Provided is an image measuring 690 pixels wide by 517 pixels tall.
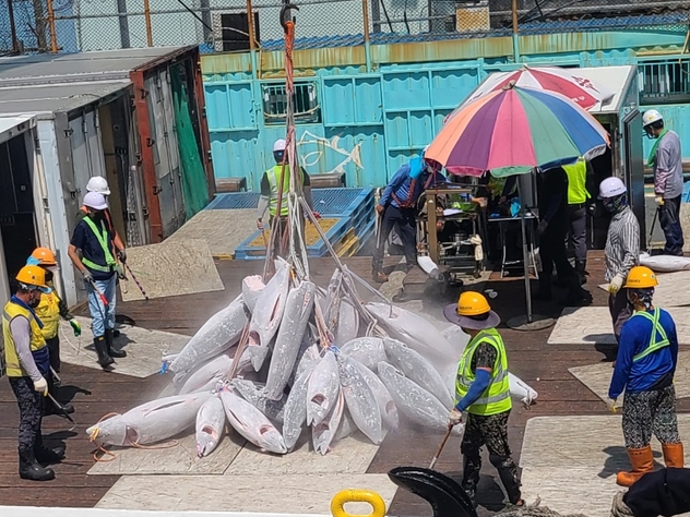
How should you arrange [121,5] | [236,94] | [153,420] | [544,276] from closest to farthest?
1. [153,420]
2. [544,276]
3. [236,94]
4. [121,5]

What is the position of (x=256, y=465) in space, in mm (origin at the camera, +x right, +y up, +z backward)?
(-650, -1511, -8891)

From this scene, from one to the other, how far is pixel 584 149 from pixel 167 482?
4.50 metres

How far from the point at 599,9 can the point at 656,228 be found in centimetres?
903

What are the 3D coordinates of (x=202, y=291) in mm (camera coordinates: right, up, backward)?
(-1571, -369, -13517)

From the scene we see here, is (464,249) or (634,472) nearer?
(634,472)

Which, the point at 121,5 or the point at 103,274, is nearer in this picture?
the point at 103,274

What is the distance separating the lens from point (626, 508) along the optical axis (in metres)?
4.08

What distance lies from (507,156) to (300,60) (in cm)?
1139

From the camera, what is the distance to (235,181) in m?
21.2

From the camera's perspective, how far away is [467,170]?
414 inches

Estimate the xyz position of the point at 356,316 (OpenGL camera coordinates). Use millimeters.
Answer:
(93, -474, -9918)

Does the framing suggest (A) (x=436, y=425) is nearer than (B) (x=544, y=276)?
Yes

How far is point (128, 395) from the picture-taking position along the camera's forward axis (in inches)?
416

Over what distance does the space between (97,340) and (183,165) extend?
6.24 metres

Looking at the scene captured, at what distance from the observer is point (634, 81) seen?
15218mm

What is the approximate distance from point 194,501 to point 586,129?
190 inches

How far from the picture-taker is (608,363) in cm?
1044

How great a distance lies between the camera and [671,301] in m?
12.2

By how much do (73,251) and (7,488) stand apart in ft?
9.07

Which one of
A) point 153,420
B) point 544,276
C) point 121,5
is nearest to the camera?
point 153,420

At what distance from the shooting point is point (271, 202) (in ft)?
38.4

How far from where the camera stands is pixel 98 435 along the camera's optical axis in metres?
9.29
